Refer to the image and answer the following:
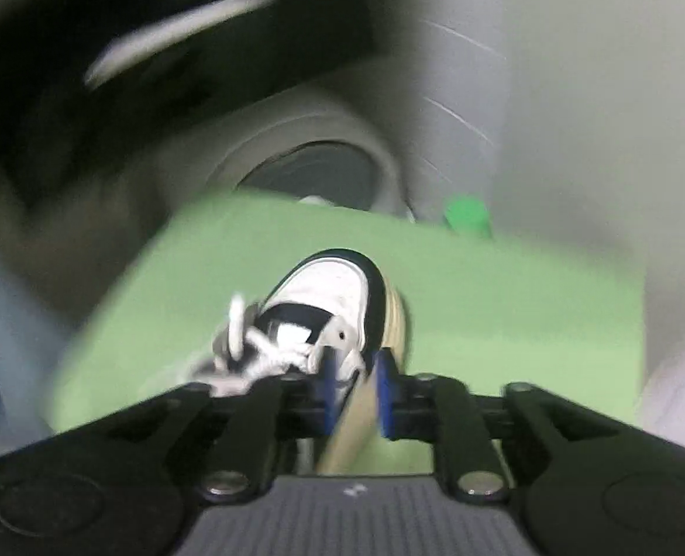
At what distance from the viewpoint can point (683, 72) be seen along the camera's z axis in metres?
0.191

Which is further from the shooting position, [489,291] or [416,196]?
[416,196]

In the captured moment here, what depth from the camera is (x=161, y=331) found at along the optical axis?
0.345 metres

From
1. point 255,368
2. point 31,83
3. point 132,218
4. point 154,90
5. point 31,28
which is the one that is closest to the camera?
point 255,368

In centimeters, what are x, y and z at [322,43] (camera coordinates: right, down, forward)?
(-2.1, -23.6, 39.4)

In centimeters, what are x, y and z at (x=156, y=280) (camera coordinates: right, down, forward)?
(-17.4, 0.4, 38.0)

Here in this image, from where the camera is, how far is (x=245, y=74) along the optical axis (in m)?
0.378

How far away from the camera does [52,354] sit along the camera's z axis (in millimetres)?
348

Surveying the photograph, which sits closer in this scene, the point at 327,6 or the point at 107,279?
the point at 327,6

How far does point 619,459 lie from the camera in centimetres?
5.5

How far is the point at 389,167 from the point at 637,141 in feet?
1.146

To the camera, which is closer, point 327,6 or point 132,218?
point 327,6

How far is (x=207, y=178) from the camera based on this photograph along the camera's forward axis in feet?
1.549

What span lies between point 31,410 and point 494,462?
401 millimetres

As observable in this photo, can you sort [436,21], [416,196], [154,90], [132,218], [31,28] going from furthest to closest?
[132,218] > [416,196] > [436,21] > [154,90] > [31,28]

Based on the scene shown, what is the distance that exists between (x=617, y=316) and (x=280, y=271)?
28.1cm

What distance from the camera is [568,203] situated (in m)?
0.361

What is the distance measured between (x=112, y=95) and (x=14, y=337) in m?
0.229

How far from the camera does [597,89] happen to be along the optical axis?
0.875ft

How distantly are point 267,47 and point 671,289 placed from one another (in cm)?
42.4

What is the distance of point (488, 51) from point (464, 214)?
0.556 feet

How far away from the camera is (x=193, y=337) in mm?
337

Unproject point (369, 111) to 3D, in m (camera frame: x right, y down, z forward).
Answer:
(0.041, -0.250, 0.622)
